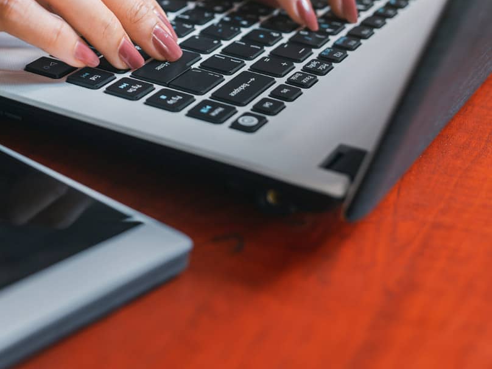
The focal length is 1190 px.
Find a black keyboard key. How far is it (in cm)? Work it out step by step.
Position in the image: (166, 68)
Endpoints: (133, 77), (200, 58)
Size in the image = sqrt((200 - 133)^2 + (77 - 58)^2) = 70 px
Physical size ≈ 3.2 cm
Depth = focal length * physical size / size in the image = 1190 * 3.2 / 70 = 54.4 cm
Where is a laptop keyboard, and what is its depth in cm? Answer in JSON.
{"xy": [262, 36], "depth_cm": 59.9}
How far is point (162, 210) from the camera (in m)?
0.511
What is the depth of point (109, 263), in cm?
46.0
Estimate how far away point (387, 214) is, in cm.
51.2
